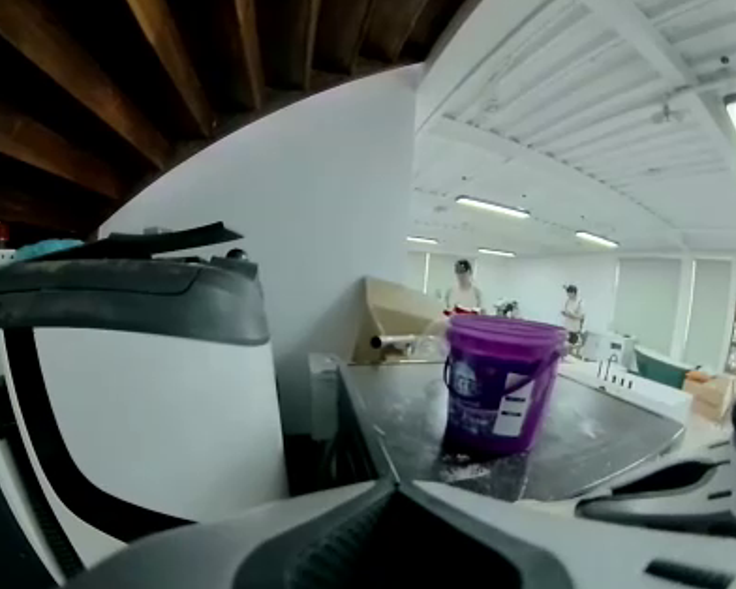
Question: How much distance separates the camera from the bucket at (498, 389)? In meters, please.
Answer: 0.29 meters.

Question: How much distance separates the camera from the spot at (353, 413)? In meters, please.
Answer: 0.41 meters.

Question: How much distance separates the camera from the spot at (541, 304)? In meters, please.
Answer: 5.44 meters.

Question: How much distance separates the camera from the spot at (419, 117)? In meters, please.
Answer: 1.98 meters.

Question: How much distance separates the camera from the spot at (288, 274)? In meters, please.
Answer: 1.51 meters.

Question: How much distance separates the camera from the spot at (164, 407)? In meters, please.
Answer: 0.25 meters.

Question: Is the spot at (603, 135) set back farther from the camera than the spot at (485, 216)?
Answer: No.

